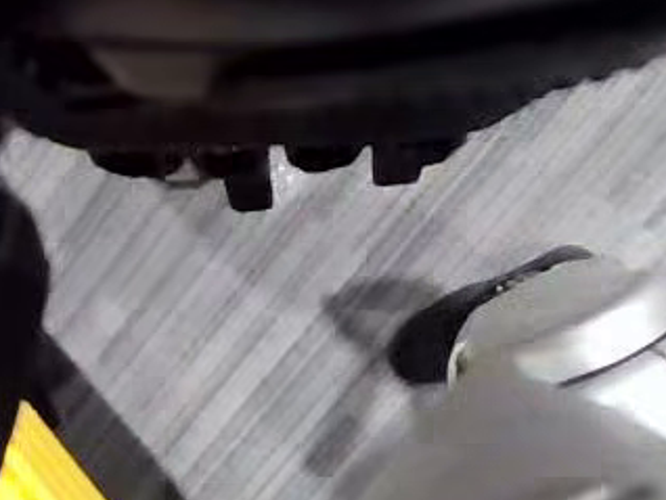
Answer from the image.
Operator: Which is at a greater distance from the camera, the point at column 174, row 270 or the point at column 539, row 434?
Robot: the point at column 174, row 270
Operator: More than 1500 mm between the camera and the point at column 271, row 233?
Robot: no
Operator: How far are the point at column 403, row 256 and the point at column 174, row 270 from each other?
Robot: 245 mm
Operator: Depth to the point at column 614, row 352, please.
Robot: 225 mm
